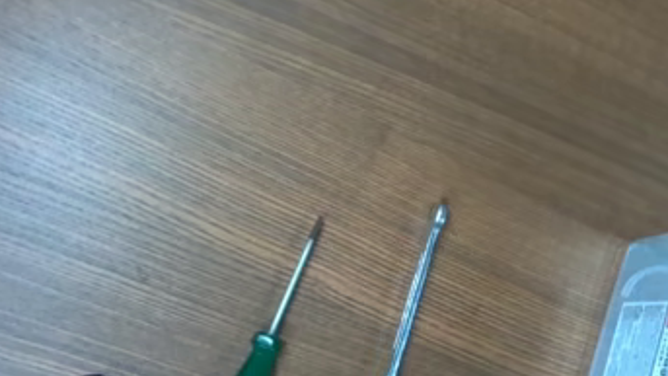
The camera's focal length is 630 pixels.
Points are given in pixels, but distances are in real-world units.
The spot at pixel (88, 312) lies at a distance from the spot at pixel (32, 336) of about 2.6 centimetres.
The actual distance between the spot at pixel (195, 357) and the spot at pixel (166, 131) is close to 11.7 centimetres.
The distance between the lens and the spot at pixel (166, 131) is 34.6 centimetres.
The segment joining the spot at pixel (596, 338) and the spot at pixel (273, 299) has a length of 18.9 centimetres.
